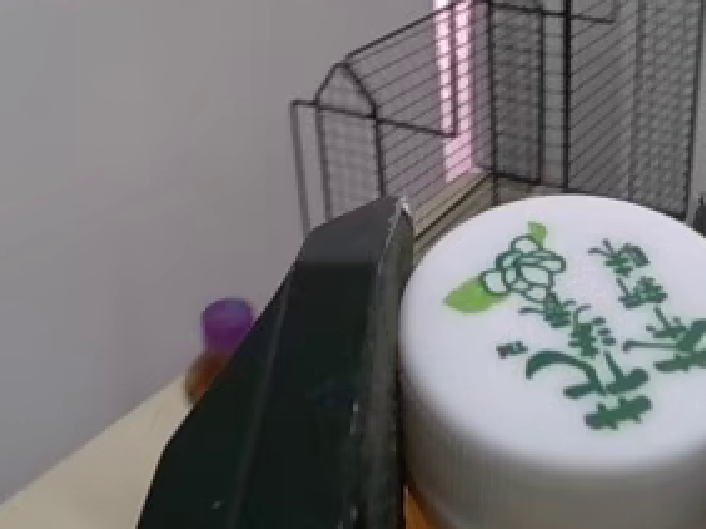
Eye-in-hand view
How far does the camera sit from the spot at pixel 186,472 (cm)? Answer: 6.6 cm
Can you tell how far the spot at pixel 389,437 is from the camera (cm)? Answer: 7.5 cm
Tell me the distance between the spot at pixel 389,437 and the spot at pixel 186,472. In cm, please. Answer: 1.6 cm
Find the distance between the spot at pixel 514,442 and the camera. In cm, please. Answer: 7.1 cm
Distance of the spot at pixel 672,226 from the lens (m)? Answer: 0.085 m
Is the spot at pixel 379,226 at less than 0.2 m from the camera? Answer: yes
